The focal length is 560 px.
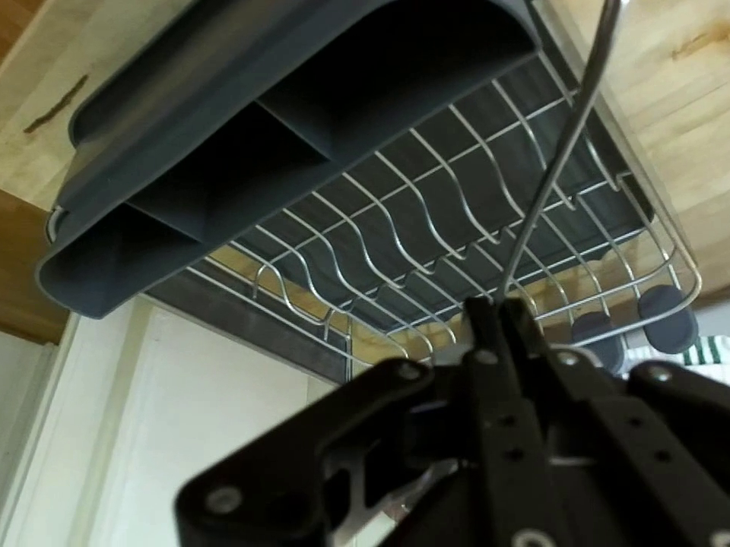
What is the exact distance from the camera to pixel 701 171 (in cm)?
46.2

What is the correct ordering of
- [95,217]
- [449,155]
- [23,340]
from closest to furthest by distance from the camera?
[95,217] < [449,155] < [23,340]

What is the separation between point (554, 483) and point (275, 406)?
2.33 meters

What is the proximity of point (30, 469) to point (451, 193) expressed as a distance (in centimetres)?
155.1

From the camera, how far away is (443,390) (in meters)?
0.12

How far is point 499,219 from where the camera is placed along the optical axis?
435 millimetres

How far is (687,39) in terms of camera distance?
0.36 meters

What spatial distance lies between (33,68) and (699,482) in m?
0.45

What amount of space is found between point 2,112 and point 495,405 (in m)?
0.45

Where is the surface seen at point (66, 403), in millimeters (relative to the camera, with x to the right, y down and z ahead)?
(-864, 377, 1662)

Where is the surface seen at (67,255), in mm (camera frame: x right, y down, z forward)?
(-176, -11, 339)

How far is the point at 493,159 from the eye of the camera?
38.0cm

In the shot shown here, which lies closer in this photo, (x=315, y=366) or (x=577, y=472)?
(x=577, y=472)

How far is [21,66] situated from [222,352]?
1.90 meters

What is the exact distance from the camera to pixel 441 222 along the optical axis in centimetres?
43.6

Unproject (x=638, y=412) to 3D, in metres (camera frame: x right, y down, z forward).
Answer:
(0.049, 0.025, 0.098)

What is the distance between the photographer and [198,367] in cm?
209.1

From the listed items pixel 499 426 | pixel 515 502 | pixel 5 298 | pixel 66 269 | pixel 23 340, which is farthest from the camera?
pixel 23 340

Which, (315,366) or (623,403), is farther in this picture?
(315,366)

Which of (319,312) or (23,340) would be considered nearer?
(319,312)

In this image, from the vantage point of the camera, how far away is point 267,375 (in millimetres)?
2355

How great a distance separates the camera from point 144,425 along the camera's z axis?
1.81 m

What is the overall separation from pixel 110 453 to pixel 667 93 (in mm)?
1749
